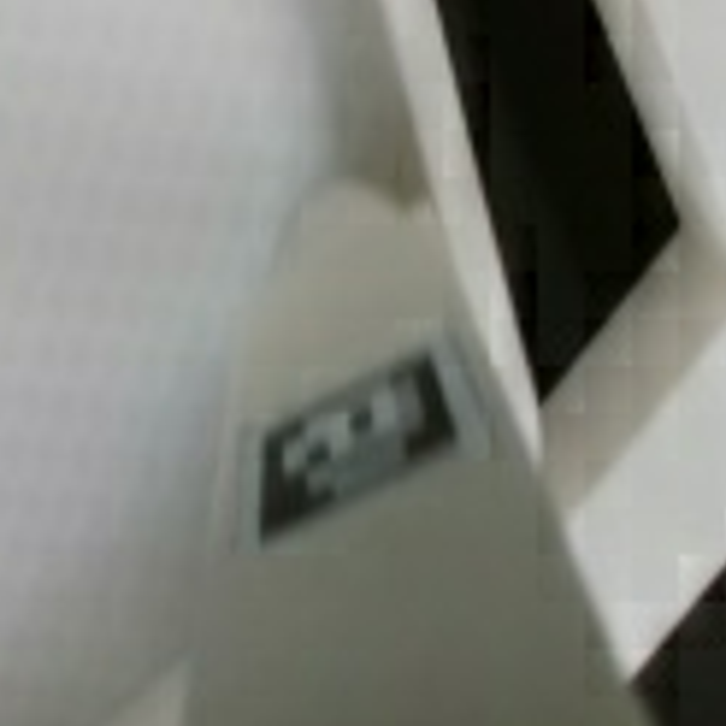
What depth would a depth sensor at the camera report for point (528, 221) (cm)? Spell it out.
eighteen centimetres
depth of point (610, 103)
I need it in cm. Spell it out.
eighteen centimetres
please estimate depth for point (109, 451)
I need it in cm. Spell it out.
eighteen centimetres
